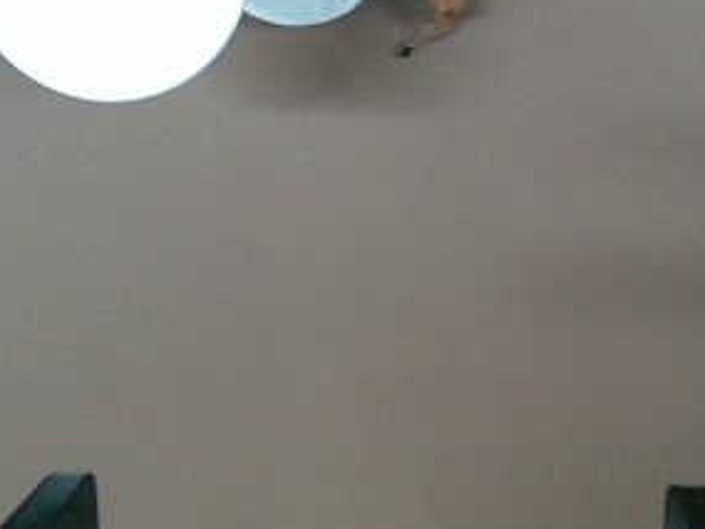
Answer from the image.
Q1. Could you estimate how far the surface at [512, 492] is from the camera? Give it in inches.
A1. 27.2 in

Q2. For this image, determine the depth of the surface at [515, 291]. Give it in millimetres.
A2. 648 mm

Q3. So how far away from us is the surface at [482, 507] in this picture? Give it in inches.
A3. 27.4 in

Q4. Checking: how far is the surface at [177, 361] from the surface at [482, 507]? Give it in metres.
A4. 0.238 m

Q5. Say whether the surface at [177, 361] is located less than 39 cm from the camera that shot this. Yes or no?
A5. no

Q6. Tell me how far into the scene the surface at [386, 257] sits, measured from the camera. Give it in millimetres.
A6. 652 mm

